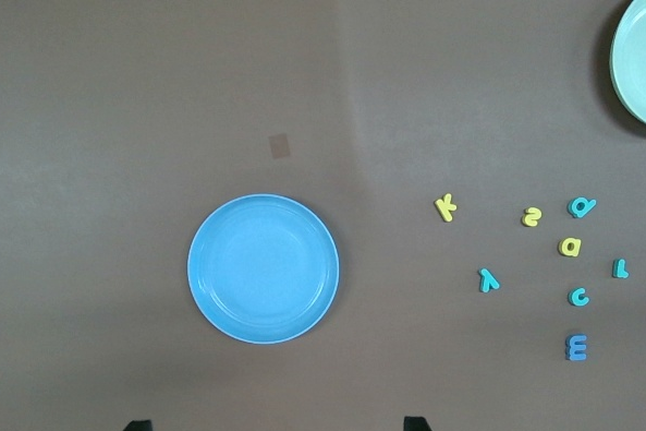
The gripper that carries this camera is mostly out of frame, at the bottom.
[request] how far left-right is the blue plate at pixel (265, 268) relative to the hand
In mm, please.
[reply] The TCP must translate sideways to align with the blue plate at pixel (265, 268), by 47 mm to the left.
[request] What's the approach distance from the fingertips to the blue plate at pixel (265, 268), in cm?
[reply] The blue plate at pixel (265, 268) lies ahead of the gripper tips, along the gripper axis, by 41 cm.
